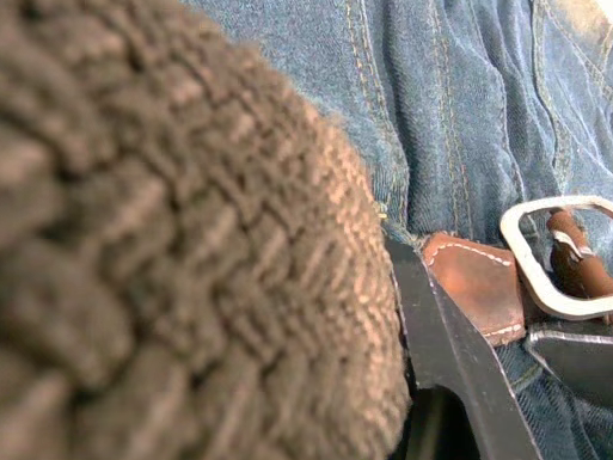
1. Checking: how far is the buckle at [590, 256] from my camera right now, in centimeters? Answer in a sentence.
The range from the camera to the buckle at [590, 256] is 14.4 centimetres.
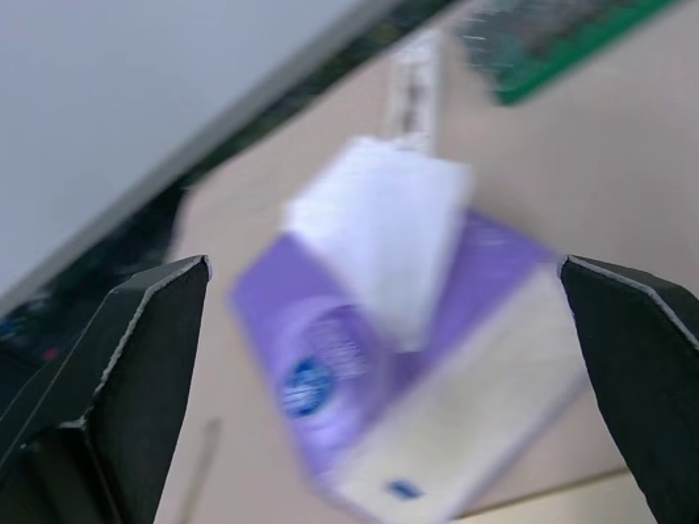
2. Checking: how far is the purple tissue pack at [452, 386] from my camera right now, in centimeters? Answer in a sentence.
The range from the camera to the purple tissue pack at [452, 386] is 15.3 centimetres.
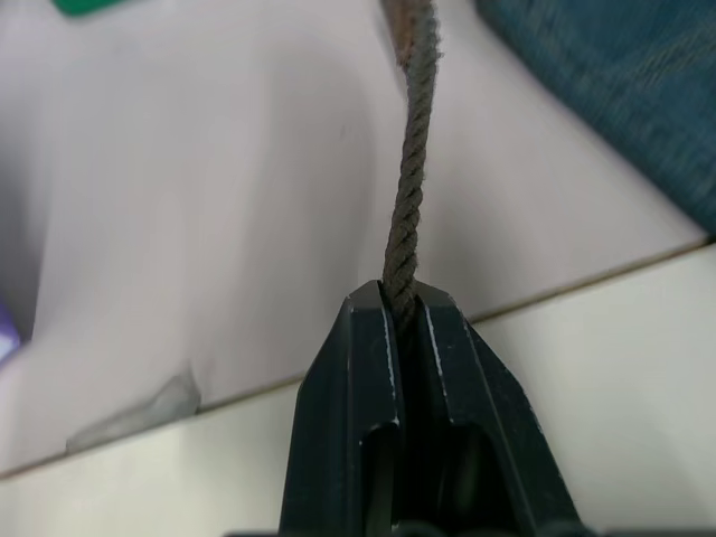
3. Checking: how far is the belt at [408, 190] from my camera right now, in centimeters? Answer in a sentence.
The range from the camera to the belt at [408, 190] is 9.5 centimetres.
